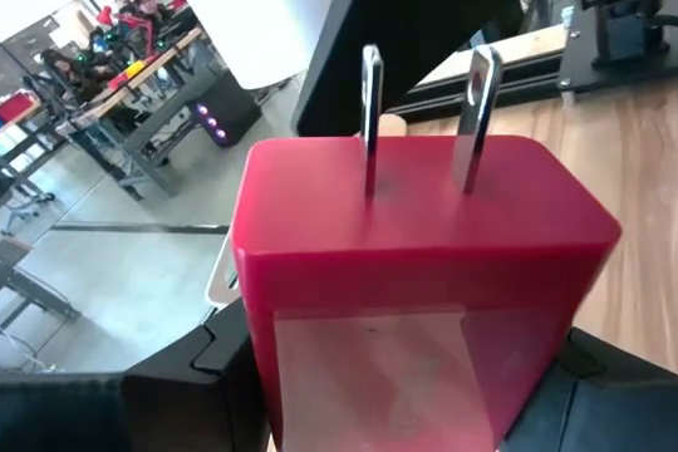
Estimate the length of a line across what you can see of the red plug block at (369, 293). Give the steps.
Physical span ≈ 4.2 cm
Opposite edges: (241, 293), (586, 293)
Span in the image = 586 - 241 = 345 px
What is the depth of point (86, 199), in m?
4.246
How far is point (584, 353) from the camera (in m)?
0.065
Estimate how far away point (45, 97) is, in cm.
340.3
